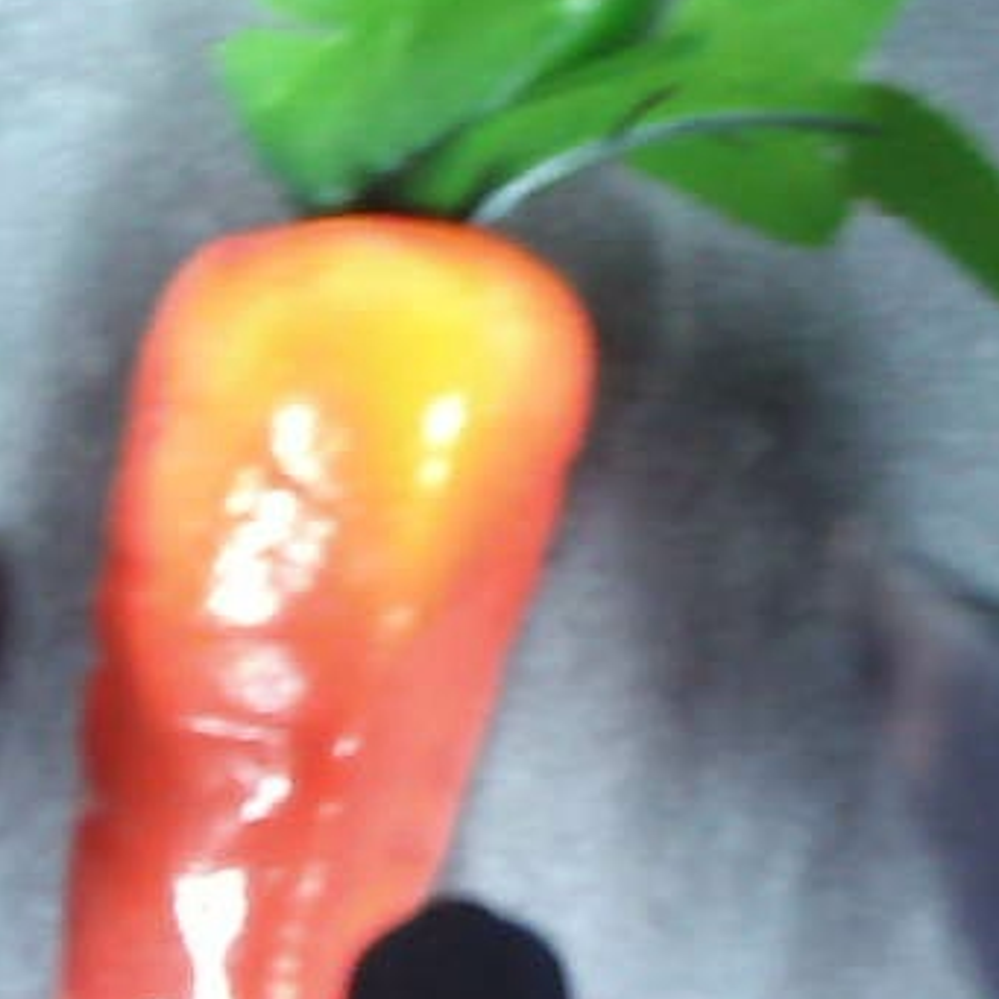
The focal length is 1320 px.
1. Am I, at my fingertips, closer than 0.04m to the carrot located at 326,607? Yes or no?
yes
